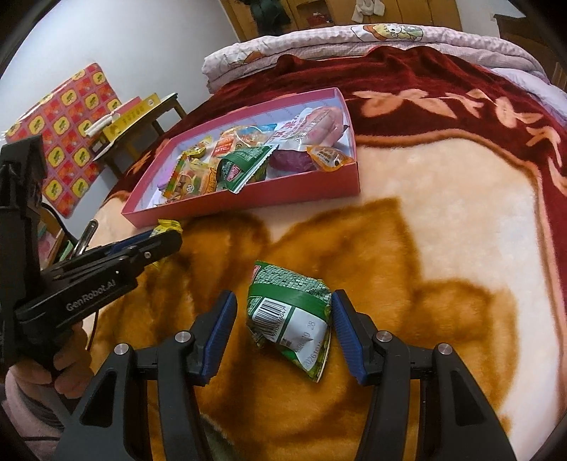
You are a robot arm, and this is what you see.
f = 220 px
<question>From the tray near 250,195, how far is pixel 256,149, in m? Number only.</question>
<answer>0.042</answer>
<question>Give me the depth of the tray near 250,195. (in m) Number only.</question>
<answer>0.171</answer>
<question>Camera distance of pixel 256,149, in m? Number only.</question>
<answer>0.175</answer>
